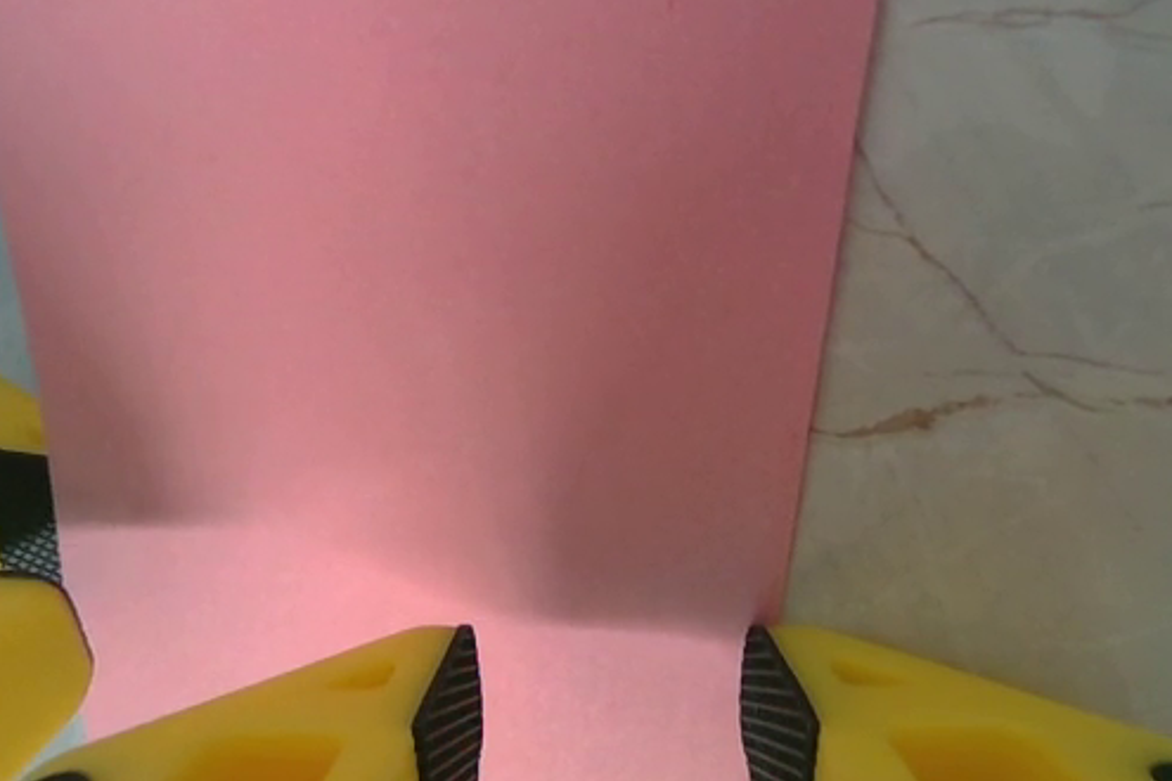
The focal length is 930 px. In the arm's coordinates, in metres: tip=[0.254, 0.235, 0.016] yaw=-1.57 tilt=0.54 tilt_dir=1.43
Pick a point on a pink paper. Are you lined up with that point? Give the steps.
Pink paper: at (415, 81)
Going straight down, the gripper lands at: (639, 637)
Gap right in the picture ~ -0.023 m
Gap up in the picture ~ 0.056 m
Picture right, in the arm's axes = (cos(yaw), sin(yaw)) = (cos(-1.57), sin(-1.57)) = (0.001, -1.000)
Picture up, in the arm's axes = (-sin(yaw), cos(yaw)) = (1.000, 0.001)
Move = gap right * picture right + gap up * picture up = -0.023 * (0.001, -1.000) + 0.056 * (1.000, 0.001) = (0.056, 0.023) m
Target = tip + move = (0.254, 0.235) + (0.056, 0.023) = (0.310, 0.258) m
Distance to move = sqrt(0.056**2 + 0.023**2) = 0.061 m
Lined up (within 0.02 m)? 0.061 >= 0.02, so no
